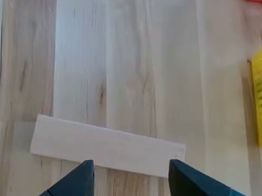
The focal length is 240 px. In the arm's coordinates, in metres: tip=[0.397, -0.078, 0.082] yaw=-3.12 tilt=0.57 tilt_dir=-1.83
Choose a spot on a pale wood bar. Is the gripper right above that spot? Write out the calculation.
Pale wood bar: at (107, 151)
Where the gripper would land: (104, 171)
Error right in the picture ≈ 0.000 m
Error up in the picture ≈ 0.015 m
Picture right, in the arm's axes = (cos(yaw), sin(yaw)) = (cos(-3.12), sin(-3.12)) = (-1.000, -0.022)
Picture up, in the arm's axes = (-sin(yaw), cos(yaw)) = (0.022, -1.000)
Move = error right × picture right + error up × picture up = 0.000 × (-1.000, -0.022) + 0.015 × (0.022, -1.000) = (0.000, -0.015) m
Goal = tip + move = (0.397, -0.078) + (0.000, -0.015) = (0.397, -0.093) m
Distance to move = √(0.000² + (-0.015)²) = 0.015 m
Lined up (within 0.02 m)? 0.015 < 0.02, so yes
